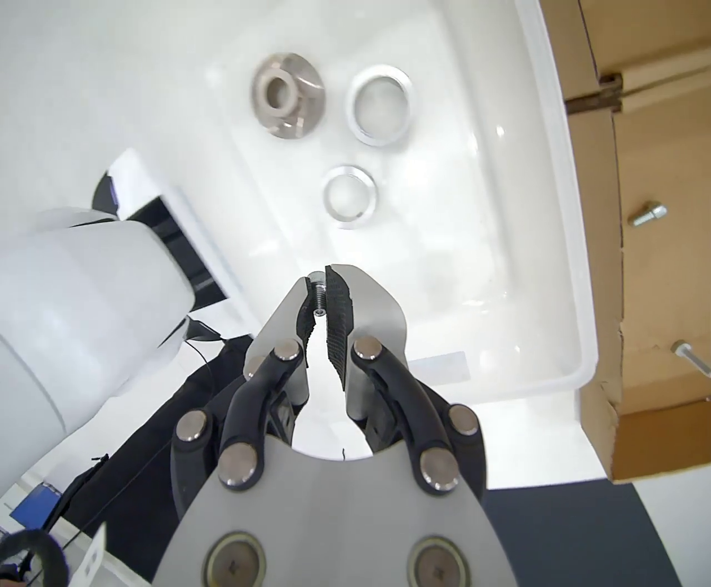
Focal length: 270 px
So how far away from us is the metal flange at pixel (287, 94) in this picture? 182 mm
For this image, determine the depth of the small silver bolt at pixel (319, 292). 128 mm
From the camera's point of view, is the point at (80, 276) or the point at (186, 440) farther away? The point at (80, 276)
